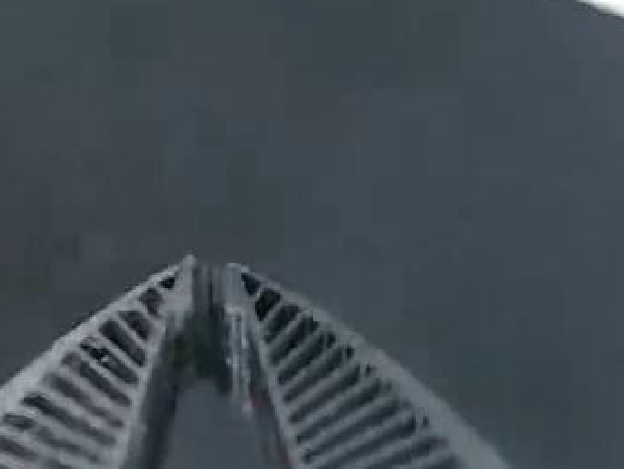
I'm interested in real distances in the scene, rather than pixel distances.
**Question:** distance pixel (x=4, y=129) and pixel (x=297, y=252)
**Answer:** 143 mm

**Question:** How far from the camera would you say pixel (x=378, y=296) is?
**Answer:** 383 mm

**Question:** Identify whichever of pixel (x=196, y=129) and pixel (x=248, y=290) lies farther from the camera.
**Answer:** Pixel (x=196, y=129)

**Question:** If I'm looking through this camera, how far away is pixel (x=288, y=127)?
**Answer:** 403 mm

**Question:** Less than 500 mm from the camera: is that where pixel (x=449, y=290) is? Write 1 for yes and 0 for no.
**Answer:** 1

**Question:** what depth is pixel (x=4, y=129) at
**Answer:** 359 mm

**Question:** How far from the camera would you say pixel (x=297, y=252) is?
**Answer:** 379 mm

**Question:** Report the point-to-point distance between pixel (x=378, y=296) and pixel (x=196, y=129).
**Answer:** 116 mm

